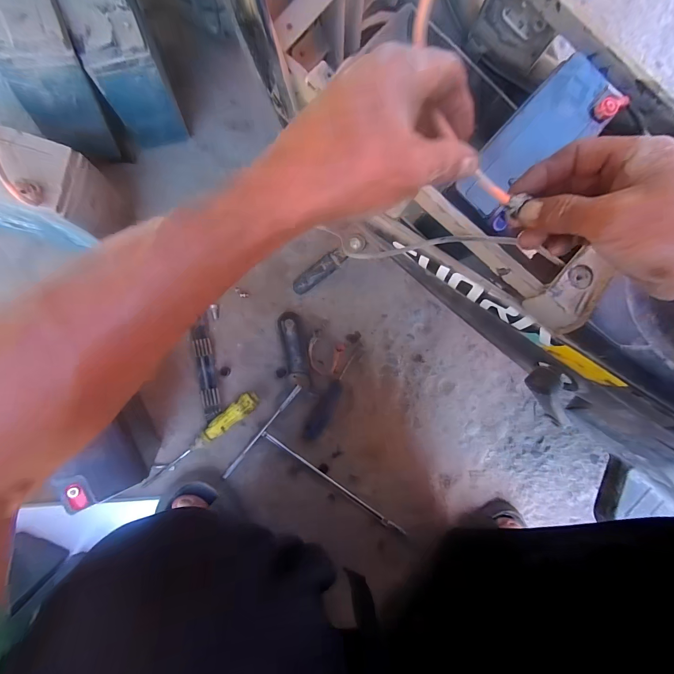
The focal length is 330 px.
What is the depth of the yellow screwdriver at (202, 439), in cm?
48.1
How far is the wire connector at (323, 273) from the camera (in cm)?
51.5
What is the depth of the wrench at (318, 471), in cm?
50.3
